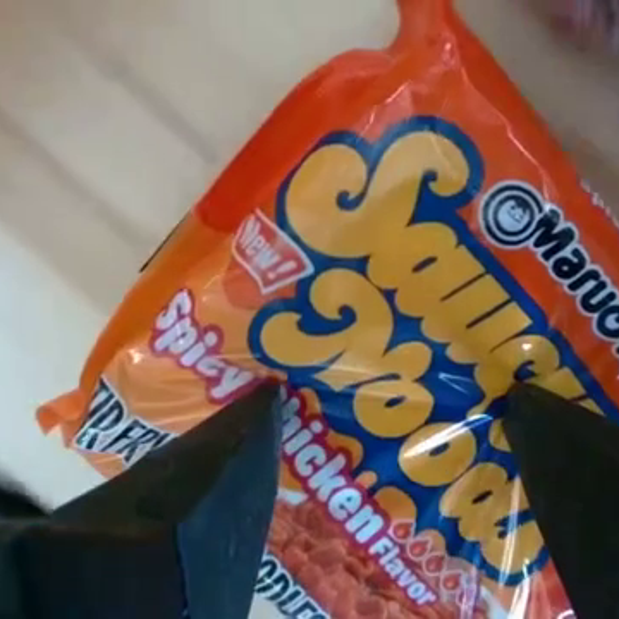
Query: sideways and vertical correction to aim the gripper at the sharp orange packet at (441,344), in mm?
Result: right by 4 millimetres, up by 15 millimetres
